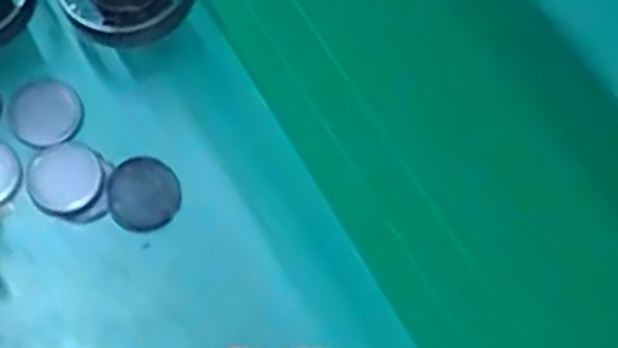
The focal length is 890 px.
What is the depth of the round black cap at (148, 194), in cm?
60.8
